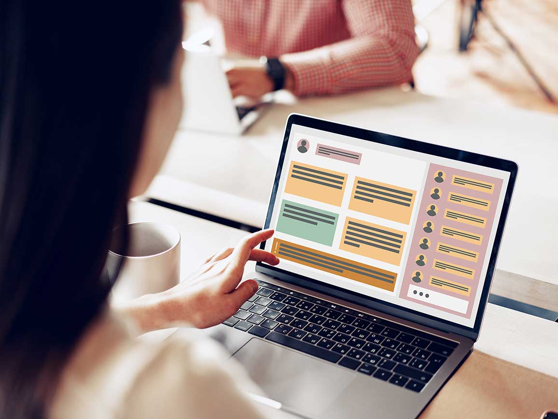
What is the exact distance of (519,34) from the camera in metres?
4.04

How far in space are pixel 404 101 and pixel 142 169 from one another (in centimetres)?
100

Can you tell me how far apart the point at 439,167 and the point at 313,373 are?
12.0 inches

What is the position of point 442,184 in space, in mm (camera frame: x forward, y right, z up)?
(748, 210, 32)

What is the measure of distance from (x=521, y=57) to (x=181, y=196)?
3.22 meters

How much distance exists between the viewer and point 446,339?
0.73 m

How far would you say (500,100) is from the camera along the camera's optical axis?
3186 millimetres

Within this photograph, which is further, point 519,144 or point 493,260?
point 519,144

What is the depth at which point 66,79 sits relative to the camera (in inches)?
14.4

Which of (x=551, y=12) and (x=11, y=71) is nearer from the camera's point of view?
(x=11, y=71)

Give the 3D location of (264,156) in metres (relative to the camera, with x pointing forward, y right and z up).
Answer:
(1.16, -0.03, 0.11)

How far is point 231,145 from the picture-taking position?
1200 mm

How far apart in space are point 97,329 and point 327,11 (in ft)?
4.61

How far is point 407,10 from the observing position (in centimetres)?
155

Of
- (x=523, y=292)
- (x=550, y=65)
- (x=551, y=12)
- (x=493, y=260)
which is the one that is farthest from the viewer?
(x=551, y=12)

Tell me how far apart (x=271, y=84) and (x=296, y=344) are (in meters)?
0.79

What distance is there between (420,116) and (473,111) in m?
0.13

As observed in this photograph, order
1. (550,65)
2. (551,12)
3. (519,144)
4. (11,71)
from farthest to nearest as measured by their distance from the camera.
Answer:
(551,12)
(550,65)
(519,144)
(11,71)

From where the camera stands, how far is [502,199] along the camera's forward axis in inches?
28.2

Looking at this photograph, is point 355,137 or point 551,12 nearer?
point 355,137

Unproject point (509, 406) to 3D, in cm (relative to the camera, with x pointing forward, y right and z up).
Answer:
(66, 26, -22)

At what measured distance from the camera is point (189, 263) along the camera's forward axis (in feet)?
3.03

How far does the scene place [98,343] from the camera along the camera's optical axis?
43cm
